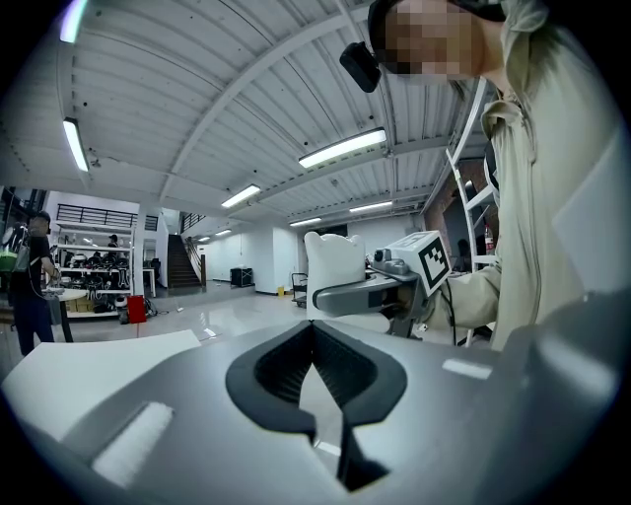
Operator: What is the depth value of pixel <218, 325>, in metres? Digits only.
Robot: 2.207
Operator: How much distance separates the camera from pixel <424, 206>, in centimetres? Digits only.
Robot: 382.4
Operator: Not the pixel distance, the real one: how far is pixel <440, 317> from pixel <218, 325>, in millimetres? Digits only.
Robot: 3042
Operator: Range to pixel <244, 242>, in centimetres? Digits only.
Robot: 487.2
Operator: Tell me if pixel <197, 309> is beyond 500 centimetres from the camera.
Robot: no
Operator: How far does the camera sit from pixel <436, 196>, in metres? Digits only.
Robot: 3.148
